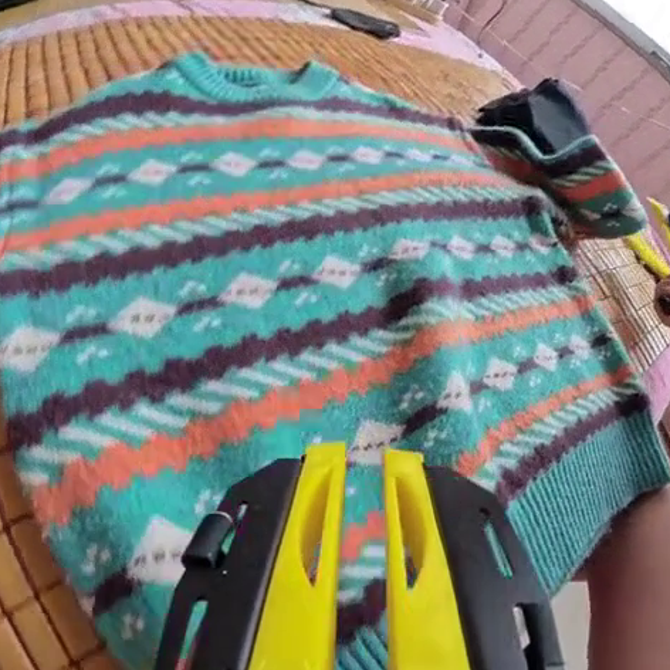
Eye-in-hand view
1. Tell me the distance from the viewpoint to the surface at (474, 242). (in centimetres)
42.6 centimeters.
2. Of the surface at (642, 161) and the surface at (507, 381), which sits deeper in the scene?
The surface at (642, 161).
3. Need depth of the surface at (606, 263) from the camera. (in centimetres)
62.6 centimeters.
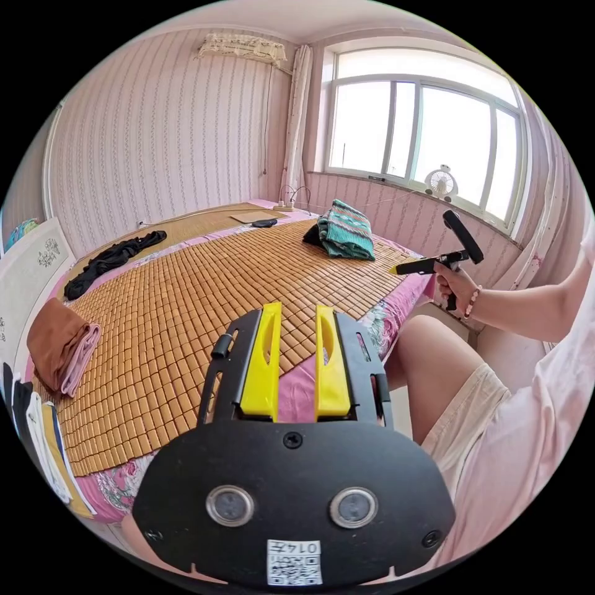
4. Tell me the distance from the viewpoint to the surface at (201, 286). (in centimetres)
58.8 centimeters.
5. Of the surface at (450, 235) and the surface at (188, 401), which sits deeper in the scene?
The surface at (450, 235).
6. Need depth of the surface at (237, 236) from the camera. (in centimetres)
96.2 centimeters.
